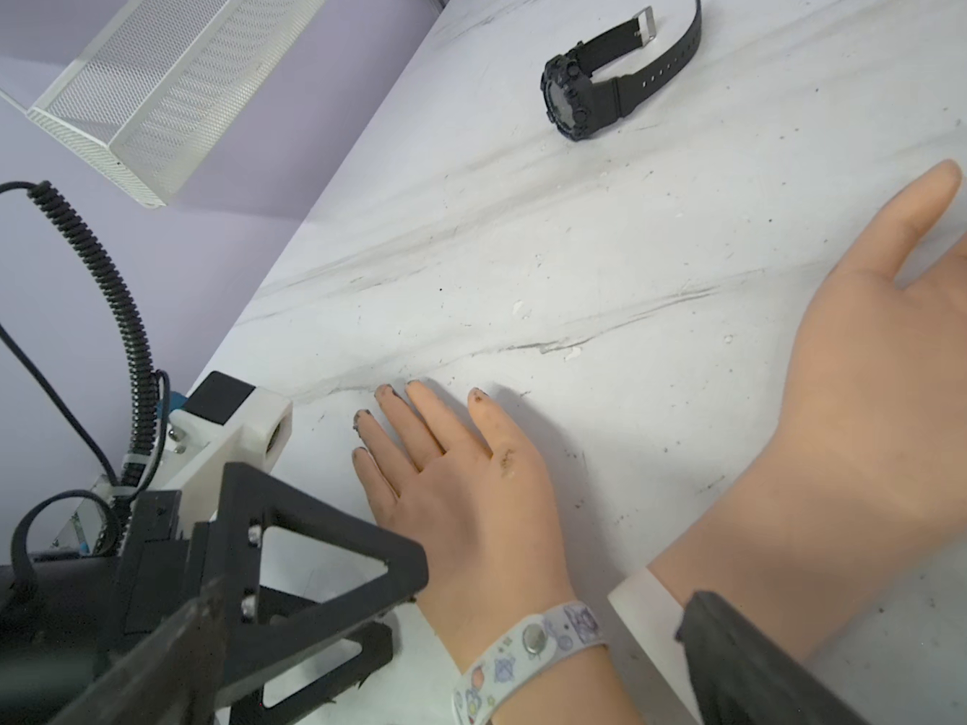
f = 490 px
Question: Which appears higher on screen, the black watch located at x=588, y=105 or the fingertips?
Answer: the black watch located at x=588, y=105

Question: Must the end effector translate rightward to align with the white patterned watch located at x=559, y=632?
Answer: yes

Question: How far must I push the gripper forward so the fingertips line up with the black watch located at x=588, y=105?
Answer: 30.2 cm

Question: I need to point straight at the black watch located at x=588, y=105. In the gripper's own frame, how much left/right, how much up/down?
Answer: right by 9.3 cm and up by 7.6 cm

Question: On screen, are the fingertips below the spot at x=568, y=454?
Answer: yes

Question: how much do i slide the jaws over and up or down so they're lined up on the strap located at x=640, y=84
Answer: right by 12.7 cm and up by 8.8 cm

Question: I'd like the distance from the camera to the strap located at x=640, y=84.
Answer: 32.8 cm

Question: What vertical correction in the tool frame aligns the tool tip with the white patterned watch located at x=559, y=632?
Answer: down by 7.1 cm

